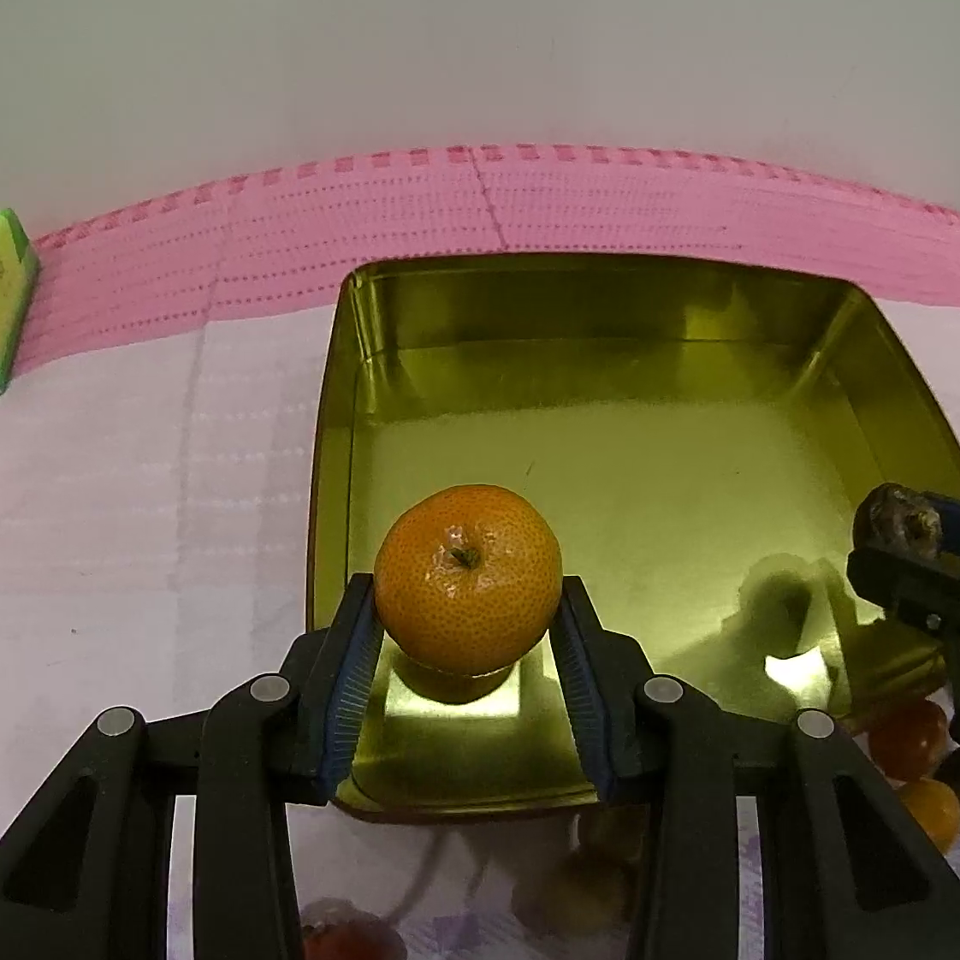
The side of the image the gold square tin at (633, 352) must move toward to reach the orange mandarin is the left.
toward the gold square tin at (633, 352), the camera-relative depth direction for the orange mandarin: farther
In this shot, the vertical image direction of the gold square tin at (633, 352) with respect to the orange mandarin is up.
